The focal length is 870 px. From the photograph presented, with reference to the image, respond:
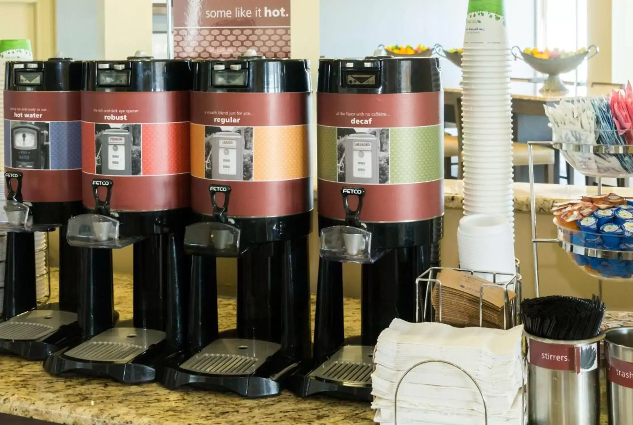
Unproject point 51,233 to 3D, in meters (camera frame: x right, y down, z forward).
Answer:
(-0.70, 0.06, 2.30)

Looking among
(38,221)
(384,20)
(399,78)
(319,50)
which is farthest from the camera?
(384,20)

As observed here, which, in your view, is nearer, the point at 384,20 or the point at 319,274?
the point at 319,274

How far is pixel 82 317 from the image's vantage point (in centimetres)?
154

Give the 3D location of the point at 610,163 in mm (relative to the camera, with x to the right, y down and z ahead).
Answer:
(437, -72, 1306)

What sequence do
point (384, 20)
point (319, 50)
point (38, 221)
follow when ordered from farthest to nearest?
point (384, 20), point (319, 50), point (38, 221)

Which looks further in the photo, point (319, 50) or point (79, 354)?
point (319, 50)

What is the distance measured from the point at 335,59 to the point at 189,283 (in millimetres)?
457

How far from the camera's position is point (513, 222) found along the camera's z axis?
148 cm

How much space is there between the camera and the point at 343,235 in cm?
128

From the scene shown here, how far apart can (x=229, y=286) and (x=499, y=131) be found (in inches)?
33.5

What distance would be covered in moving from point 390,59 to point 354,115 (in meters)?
0.10

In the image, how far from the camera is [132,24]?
3111 millimetres

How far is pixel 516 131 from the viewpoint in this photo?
603cm

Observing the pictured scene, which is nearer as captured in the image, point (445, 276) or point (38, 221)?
point (445, 276)

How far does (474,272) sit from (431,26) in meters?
11.1

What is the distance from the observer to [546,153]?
518 centimetres

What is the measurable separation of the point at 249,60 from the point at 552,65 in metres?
5.01

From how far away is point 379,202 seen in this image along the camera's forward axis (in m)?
1.31

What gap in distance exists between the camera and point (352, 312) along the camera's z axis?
1827 millimetres

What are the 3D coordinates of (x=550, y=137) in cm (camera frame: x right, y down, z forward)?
(166, -53, 623)

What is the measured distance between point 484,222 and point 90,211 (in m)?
0.65

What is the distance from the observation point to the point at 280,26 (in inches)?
67.6
